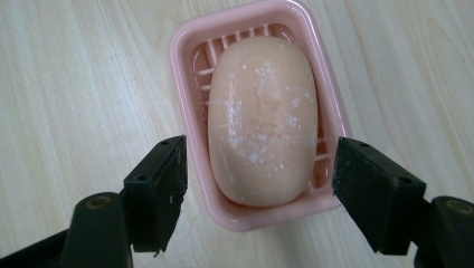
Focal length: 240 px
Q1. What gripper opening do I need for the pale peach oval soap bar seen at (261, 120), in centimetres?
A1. 5.6 centimetres.

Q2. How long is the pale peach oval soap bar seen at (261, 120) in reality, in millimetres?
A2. 89 millimetres.

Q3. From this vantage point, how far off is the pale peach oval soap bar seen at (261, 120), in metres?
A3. 0.120 metres.

